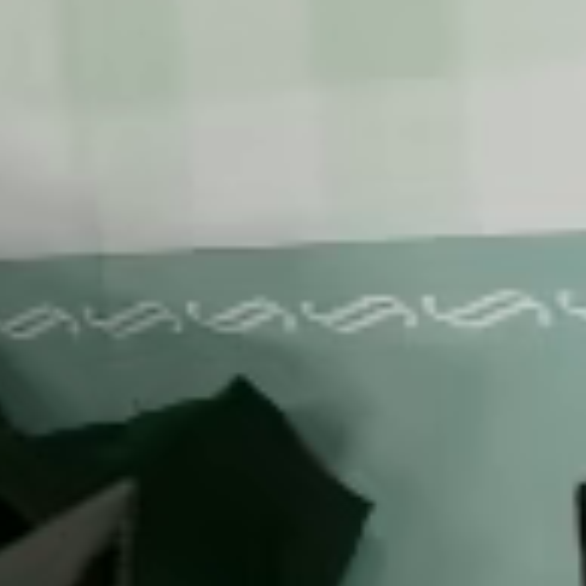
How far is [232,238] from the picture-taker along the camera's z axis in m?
0.376

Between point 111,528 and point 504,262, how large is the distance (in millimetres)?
184

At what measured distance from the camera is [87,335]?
40.3 centimetres

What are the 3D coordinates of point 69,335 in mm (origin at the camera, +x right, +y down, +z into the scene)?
(-65, 12, 406)

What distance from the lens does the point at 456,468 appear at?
35.9 cm

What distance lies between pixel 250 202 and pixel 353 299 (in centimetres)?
3.8

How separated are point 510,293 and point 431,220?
2.7cm

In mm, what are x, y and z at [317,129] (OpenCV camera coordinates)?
(6, -43, 359)

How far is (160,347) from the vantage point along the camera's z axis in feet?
1.291

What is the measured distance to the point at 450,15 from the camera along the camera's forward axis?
0.338 meters

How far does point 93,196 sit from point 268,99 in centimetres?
6.3

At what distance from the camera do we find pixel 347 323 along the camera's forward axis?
36.6 cm

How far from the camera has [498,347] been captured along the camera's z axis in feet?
1.142

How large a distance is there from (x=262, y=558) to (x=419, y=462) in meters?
0.055

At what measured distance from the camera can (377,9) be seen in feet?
1.135

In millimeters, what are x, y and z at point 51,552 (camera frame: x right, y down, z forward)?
(-29, 31, 168)

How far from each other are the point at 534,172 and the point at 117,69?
121 millimetres

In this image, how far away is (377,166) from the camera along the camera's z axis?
35.4cm
